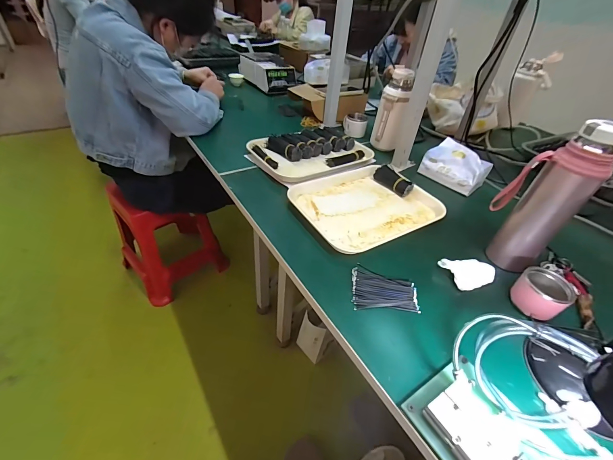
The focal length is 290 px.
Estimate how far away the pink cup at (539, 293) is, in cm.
45.5
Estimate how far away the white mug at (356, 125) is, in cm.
92.5
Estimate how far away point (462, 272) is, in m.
0.493
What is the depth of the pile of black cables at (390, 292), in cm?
47.0
